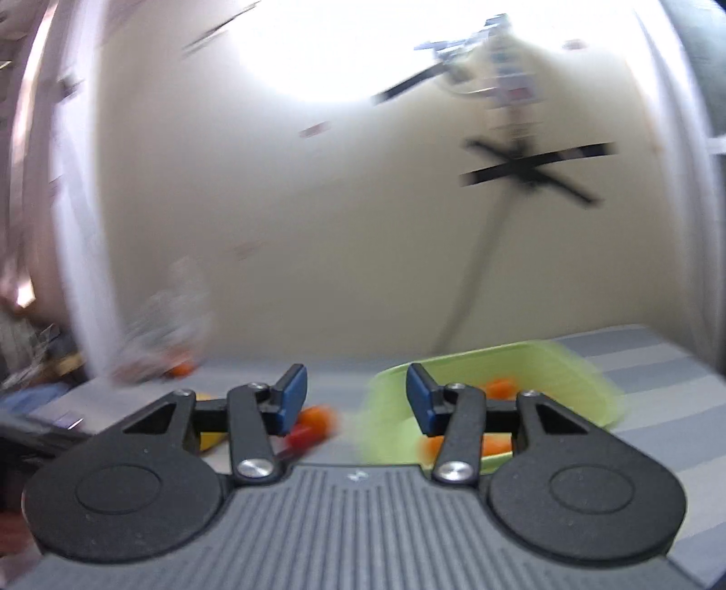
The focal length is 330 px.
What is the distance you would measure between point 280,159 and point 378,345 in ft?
1.172

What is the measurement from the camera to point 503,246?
0.454 metres

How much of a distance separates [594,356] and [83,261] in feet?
3.872

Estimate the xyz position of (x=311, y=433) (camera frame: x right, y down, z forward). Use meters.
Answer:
(-0.040, 0.132, 0.297)

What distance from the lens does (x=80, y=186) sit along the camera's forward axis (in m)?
0.740

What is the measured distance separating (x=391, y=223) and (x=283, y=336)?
288 millimetres

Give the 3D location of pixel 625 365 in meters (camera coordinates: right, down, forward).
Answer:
(0.314, 0.084, 0.291)

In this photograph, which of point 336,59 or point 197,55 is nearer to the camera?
point 336,59

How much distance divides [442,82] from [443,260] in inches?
10.73

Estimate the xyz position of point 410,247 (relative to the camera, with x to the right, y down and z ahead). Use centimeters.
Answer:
(8.6, -6.7, 50.2)

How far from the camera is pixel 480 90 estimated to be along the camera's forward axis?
353 millimetres

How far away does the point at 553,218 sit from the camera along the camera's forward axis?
417mm

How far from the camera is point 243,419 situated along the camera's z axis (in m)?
0.074

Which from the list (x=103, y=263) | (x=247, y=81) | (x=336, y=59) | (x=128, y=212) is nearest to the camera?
(x=336, y=59)

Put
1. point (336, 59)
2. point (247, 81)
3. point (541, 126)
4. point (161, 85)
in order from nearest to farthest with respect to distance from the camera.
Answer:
point (541, 126)
point (336, 59)
point (247, 81)
point (161, 85)

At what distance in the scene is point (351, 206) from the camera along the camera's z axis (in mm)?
519

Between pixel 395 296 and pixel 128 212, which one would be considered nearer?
pixel 395 296

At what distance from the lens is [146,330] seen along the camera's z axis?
0.629 metres

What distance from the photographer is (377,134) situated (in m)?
0.478

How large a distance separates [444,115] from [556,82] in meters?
0.187

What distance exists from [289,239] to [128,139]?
22.37 inches

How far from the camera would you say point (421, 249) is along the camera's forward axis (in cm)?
49.8
